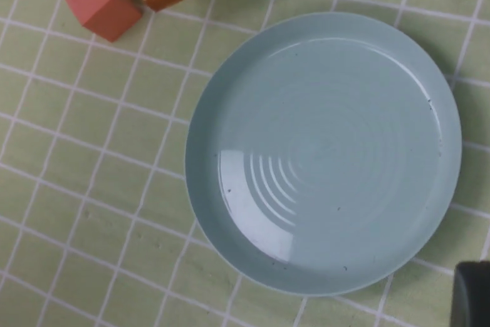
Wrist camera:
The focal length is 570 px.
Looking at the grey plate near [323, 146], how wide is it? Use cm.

18.5 cm

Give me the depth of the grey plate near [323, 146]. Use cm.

38.1 cm

